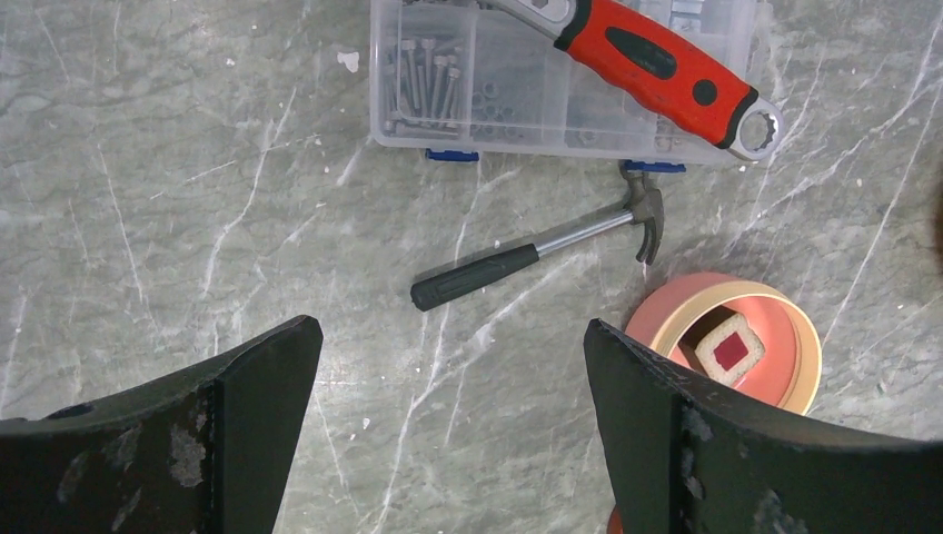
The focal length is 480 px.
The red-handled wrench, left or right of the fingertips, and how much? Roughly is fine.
0.09 metres right

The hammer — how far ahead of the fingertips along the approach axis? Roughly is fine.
Approximately 0.09 metres

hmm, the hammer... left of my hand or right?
Left

